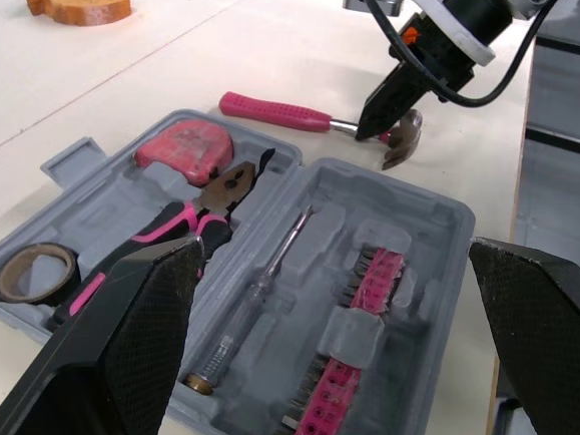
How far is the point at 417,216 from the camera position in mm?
269

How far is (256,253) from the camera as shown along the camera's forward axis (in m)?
0.233

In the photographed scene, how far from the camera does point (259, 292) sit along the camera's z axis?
0.220 metres

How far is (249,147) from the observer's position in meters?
0.305

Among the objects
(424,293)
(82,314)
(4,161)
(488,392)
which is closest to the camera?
(82,314)

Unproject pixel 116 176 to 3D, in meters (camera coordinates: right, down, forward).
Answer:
(-0.121, -0.029, 0.276)

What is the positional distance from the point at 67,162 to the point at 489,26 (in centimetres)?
29.4

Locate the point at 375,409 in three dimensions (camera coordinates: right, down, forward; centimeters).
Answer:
(4.1, 9.1, 18.4)

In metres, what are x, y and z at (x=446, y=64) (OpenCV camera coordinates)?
(0.111, -0.108, 0.273)

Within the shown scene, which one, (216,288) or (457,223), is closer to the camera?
(216,288)

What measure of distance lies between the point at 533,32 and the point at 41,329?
0.359 meters

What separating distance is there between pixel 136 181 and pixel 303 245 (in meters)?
0.126

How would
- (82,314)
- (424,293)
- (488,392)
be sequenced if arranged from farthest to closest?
1. (424,293)
2. (488,392)
3. (82,314)

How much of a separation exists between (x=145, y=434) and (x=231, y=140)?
25.4cm

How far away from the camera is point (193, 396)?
17.7cm

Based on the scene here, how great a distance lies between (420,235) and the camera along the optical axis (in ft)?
0.848

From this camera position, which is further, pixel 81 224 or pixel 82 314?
pixel 81 224

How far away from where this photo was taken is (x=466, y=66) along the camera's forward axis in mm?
274

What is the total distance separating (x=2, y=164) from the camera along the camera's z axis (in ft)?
0.967

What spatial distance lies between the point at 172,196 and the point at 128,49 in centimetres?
25.6

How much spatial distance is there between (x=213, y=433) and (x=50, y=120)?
11.75 inches

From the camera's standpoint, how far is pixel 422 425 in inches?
6.82
